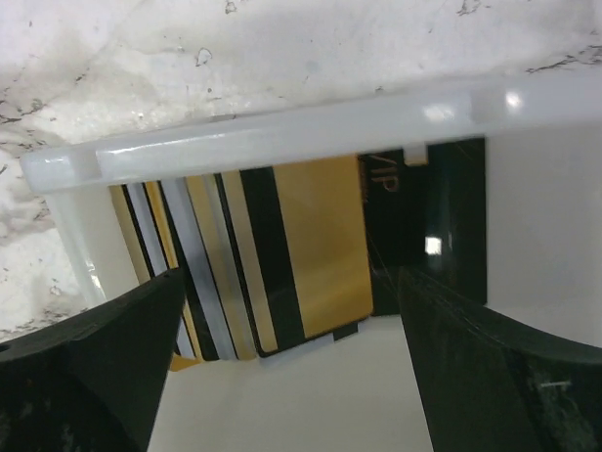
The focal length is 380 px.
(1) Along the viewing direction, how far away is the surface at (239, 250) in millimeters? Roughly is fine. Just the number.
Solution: 155
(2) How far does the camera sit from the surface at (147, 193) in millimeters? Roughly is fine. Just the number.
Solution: 150
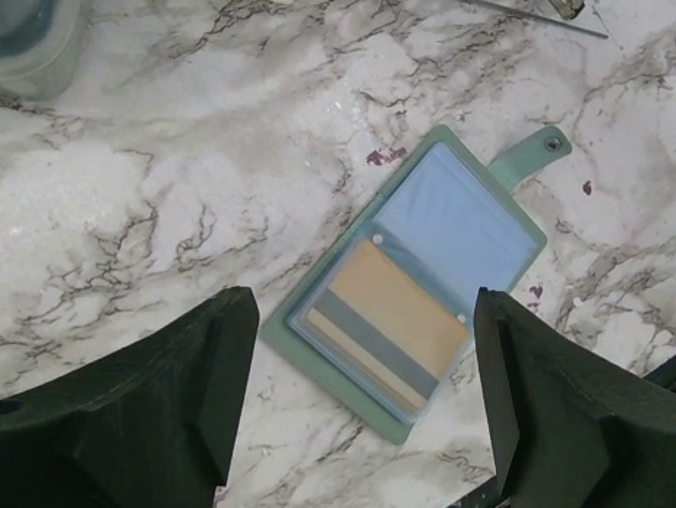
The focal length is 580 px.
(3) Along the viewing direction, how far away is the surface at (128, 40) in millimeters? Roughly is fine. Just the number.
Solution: 288
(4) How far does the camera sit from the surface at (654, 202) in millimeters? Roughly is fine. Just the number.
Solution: 388
